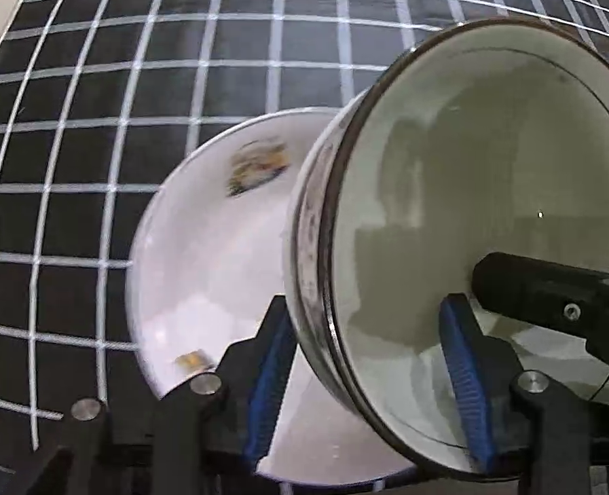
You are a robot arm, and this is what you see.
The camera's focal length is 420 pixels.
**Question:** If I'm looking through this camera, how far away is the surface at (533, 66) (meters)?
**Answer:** 0.099 m

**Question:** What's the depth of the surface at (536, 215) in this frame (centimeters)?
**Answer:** 12.2 cm

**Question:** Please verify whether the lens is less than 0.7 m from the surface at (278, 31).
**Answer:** yep

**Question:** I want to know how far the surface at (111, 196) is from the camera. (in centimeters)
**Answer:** 24.6 cm

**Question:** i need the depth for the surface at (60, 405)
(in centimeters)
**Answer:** 21.1 cm

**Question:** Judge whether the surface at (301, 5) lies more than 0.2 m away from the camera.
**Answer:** yep

